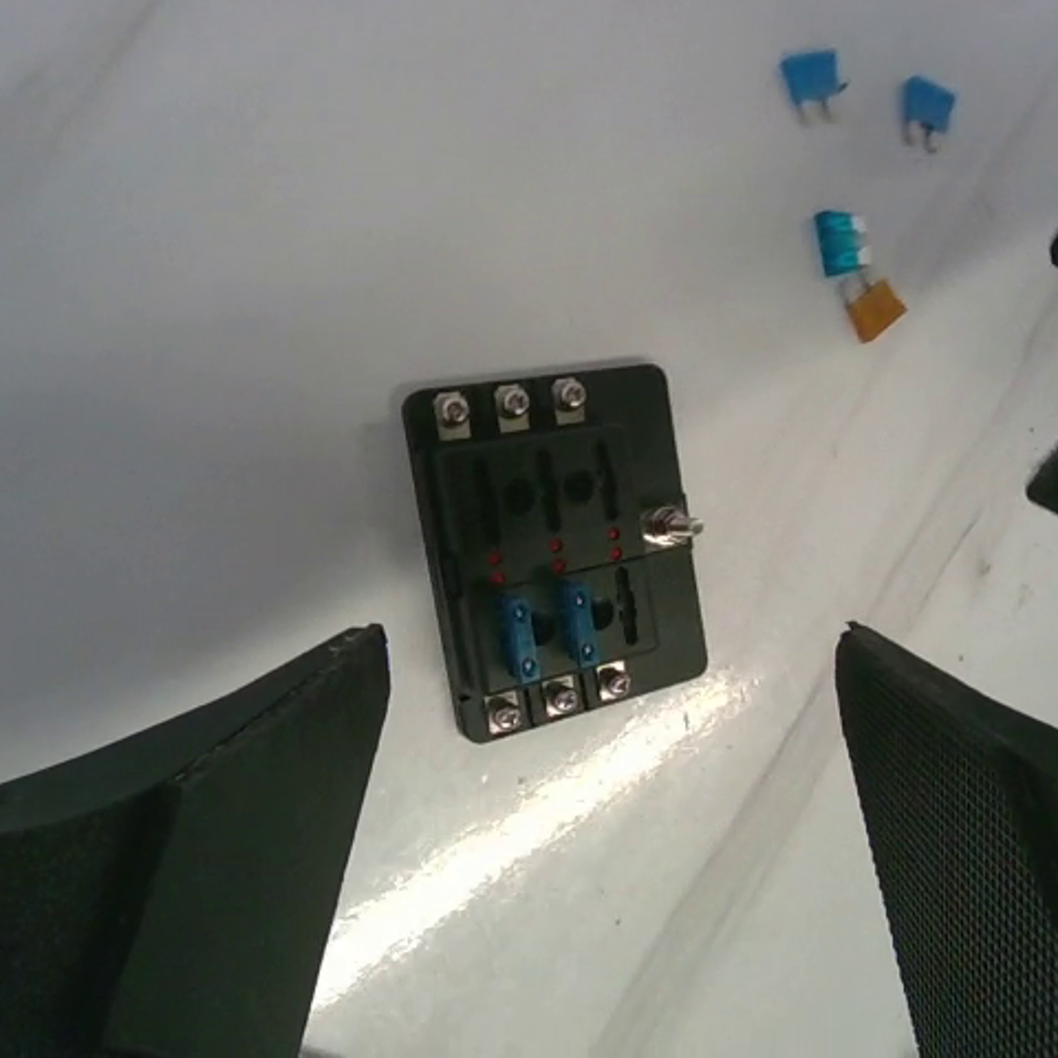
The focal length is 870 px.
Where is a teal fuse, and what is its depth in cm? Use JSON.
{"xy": [843, 247], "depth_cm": 26.0}
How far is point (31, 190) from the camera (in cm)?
17.0
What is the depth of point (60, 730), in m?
0.173
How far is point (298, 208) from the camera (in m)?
0.192
